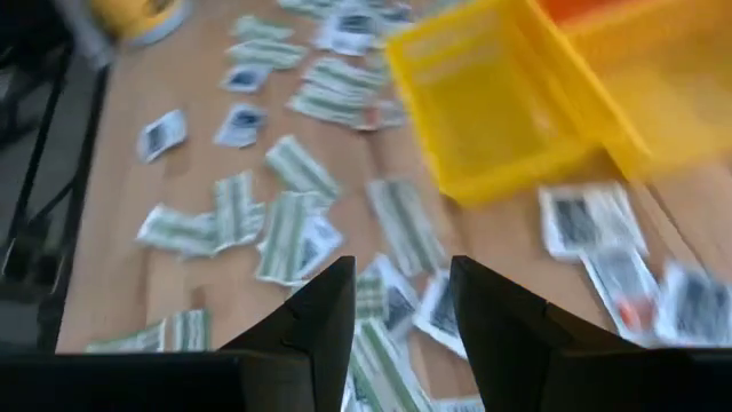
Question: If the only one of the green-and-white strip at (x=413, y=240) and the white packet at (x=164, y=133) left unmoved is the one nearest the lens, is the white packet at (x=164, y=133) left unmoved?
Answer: no

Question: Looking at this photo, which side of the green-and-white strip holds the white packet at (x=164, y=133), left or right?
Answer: left

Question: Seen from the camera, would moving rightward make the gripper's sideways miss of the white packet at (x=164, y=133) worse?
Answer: yes

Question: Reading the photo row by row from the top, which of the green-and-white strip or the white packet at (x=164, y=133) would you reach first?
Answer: the white packet

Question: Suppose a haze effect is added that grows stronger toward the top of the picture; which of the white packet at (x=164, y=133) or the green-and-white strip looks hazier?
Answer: the white packet

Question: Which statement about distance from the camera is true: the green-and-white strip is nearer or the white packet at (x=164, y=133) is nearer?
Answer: the green-and-white strip is nearer

